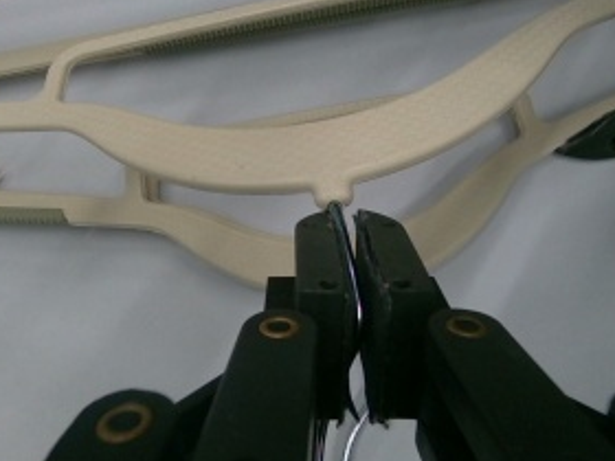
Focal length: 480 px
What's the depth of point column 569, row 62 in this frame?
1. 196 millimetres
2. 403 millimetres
1
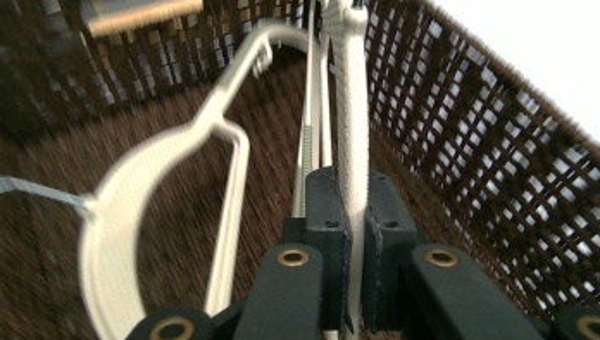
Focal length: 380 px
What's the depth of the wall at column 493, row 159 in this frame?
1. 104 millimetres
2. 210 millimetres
2
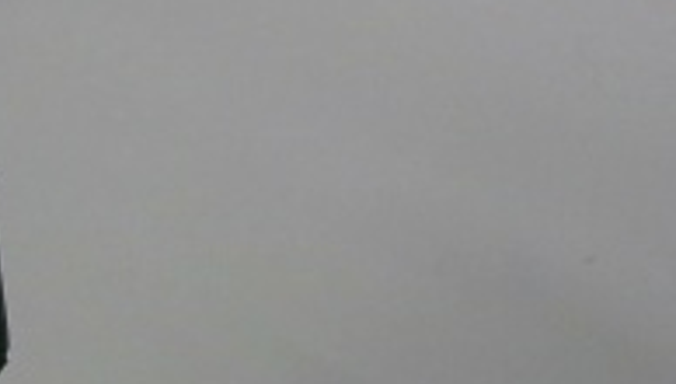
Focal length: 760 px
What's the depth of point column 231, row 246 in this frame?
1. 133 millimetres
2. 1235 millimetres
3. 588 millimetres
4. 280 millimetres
4
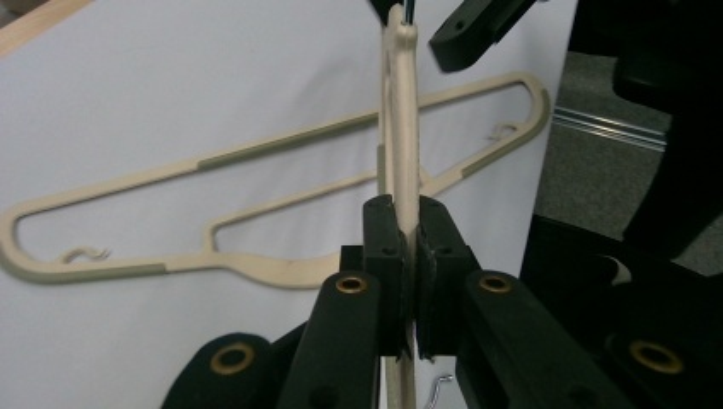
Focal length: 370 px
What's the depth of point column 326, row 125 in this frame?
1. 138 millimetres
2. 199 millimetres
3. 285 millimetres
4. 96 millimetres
3
